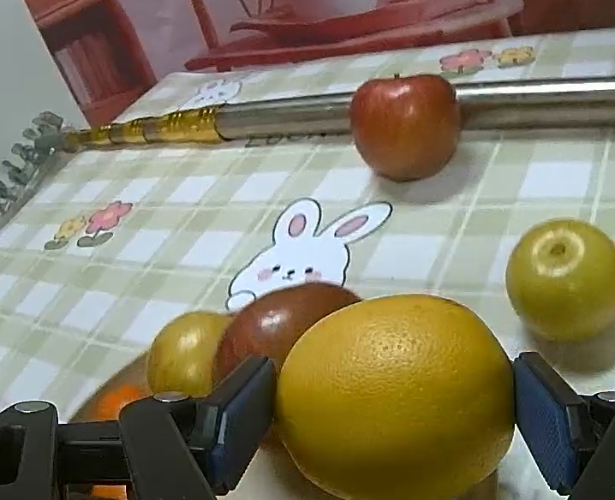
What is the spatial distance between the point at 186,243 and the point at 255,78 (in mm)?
261

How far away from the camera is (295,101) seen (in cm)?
45.4

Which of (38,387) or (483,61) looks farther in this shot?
(483,61)

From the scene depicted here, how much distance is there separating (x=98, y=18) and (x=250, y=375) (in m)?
0.889

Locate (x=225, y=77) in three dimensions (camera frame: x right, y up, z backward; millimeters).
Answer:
(-90, 182, -666)

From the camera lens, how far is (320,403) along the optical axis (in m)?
0.128

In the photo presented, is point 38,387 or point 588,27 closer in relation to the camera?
point 38,387

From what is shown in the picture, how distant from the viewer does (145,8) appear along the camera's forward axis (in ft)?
2.768

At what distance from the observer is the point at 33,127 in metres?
0.738

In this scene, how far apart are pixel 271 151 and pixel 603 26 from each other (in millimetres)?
419

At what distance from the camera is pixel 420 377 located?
12.3 centimetres

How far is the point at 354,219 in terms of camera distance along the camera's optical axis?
1.182 ft

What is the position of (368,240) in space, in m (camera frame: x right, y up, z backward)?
(0.033, 0.005, -0.342)

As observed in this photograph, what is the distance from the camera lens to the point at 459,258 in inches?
11.88

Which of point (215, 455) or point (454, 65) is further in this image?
point (454, 65)

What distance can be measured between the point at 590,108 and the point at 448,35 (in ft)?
1.378

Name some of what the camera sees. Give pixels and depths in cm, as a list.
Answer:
- small green-yellow fruit (565, 279): 21.5 cm
- big lemon (396, 399): 12.2 cm
- red apple (404, 127): 33.1 cm

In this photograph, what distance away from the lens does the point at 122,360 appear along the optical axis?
34.3 centimetres
